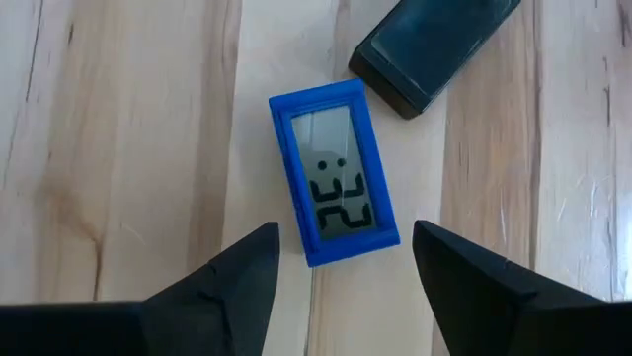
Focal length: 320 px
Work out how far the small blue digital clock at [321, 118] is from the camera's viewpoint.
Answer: That's 11.5 cm.
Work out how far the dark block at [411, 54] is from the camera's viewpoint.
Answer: That's 11.8 cm.
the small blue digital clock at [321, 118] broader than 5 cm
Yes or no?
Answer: No
